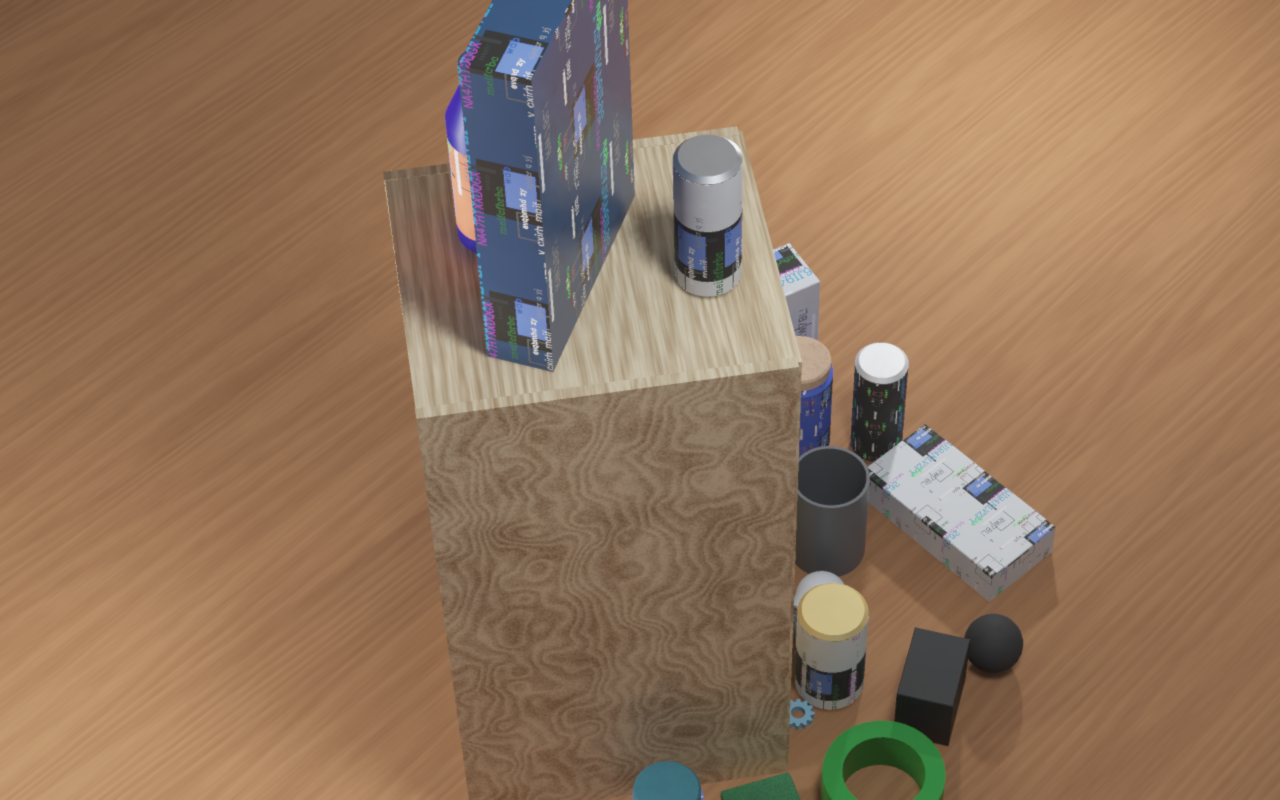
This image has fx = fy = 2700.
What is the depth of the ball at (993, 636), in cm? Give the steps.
Real size ≈ 5.5 cm
Edge pixels: (993, 614), (993, 672)
Size in pixels = 672 − 614 = 58 px
Distance from the camera = focal length × real size / size in pixels = 2700 × 5.5 / 58 = 256.0 cm
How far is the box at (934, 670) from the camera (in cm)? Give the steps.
Real size ≈ 9.3 cm
Edge pixels: (919, 731), (944, 634)
Size in pixels = √((944 − 919)² + (731 − 634)²) = 100 px
Distance from the camera = focal length × real size / size in pixels = 2700 × 9.3 / 100 = 251.1 cm
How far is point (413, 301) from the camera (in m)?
2.130
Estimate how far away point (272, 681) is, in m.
2.604
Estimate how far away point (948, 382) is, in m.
2.825
